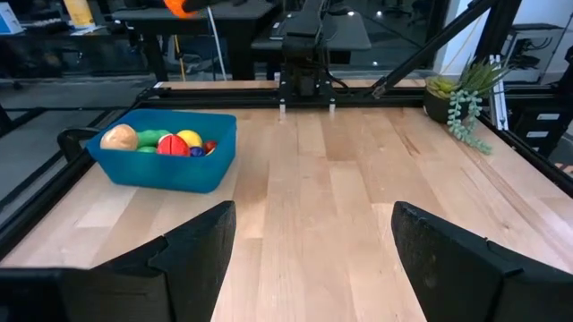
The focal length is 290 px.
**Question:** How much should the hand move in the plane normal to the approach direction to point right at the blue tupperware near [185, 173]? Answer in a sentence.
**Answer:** It's 14.9 centimetres left and 8.9 centimetres down.

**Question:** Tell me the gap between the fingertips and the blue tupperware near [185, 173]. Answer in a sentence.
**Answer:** The gap is 31.3 centimetres.

